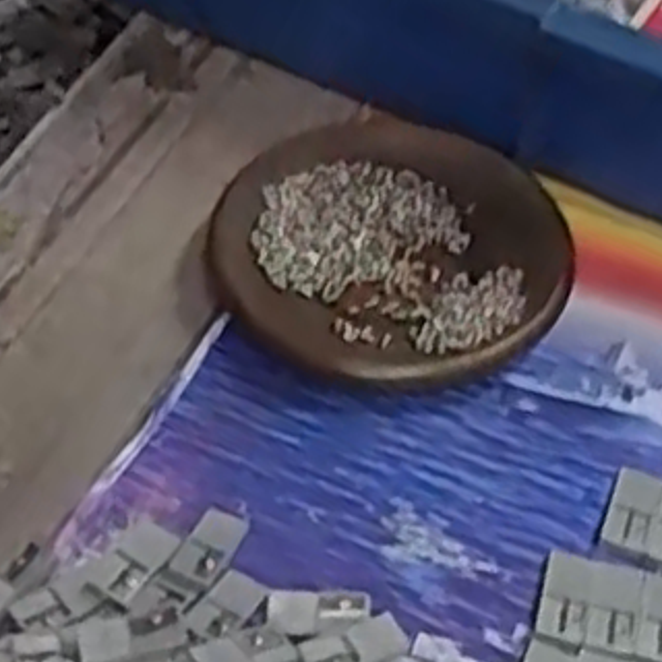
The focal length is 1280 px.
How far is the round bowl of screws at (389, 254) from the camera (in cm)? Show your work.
Opposite edges: (205, 251), (574, 251)
Real size ≈ 12.2 cm
Size in the image = 574 - 205 = 369 px
Depth = focal length · real size / size in the image = 1280 · 12.2 / 369 = 42.3 cm
